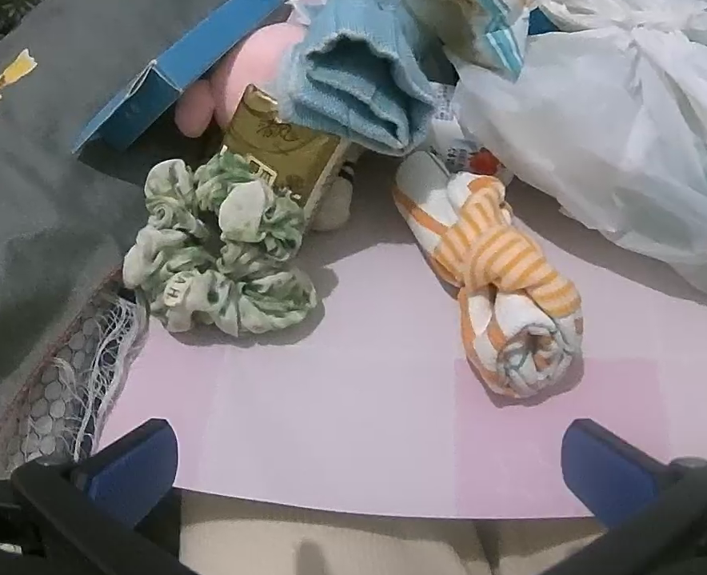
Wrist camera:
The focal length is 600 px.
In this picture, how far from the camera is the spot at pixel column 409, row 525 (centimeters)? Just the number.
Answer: 21.7
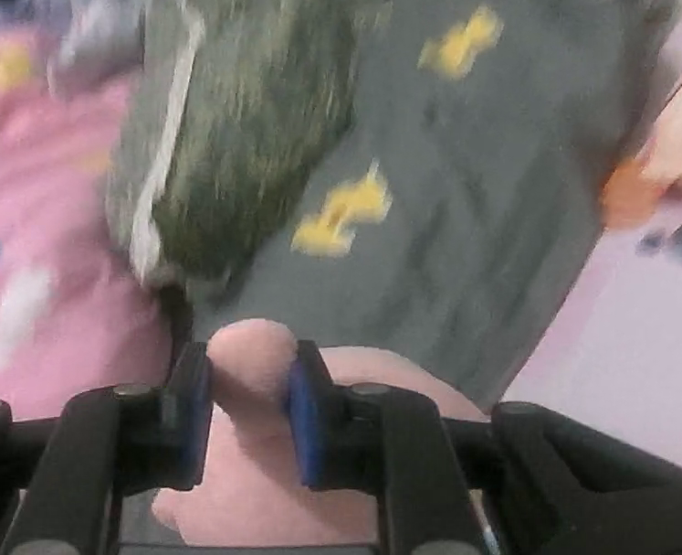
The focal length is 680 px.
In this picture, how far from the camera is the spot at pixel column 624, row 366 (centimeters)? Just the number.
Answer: 37.6
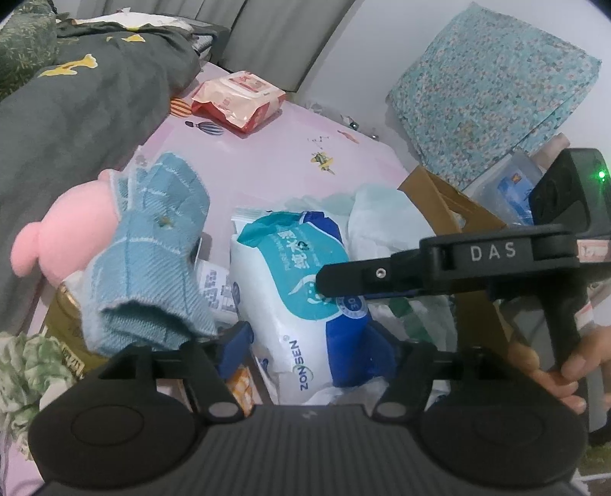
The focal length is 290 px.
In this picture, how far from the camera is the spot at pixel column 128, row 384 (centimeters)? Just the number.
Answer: 6.1
